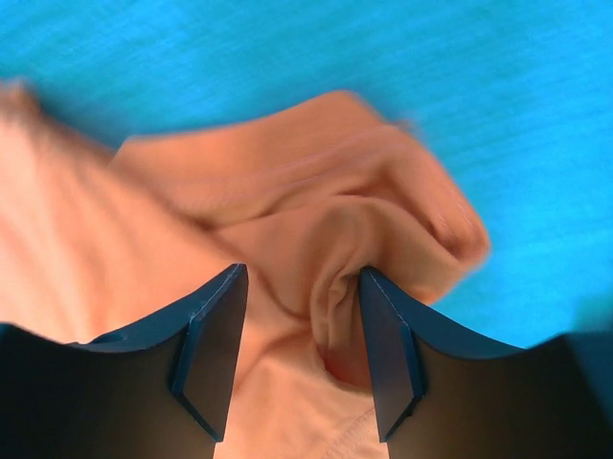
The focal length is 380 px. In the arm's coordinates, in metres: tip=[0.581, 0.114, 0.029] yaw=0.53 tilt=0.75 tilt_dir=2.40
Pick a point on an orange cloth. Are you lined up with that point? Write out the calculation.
Orange cloth: at (309, 193)
Spot straight below the gripper: (300, 274)
Error right in the picture ~ 0.003 m
Error up in the picture ~ 0.032 m
Picture right, in the arm's axes = (cos(yaw), sin(yaw)) = (cos(0.53), sin(0.53)) = (0.863, 0.506)
Picture up, in the arm's axes = (-sin(yaw), cos(yaw)) = (-0.506, 0.863)
Move = error right * picture right + error up * picture up = 0.003 * (0.863, 0.506) + 0.032 * (-0.506, 0.863) = (-0.014, 0.029) m
New position = tip + move = (0.581, 0.114) + (-0.014, 0.029) = (0.567, 0.143) m
Distance to move = sqrt((-0.014)**2 + 0.029**2) = 0.032 m
Lined up (within 0.02 m)? 0.032 >= 0.02, so no
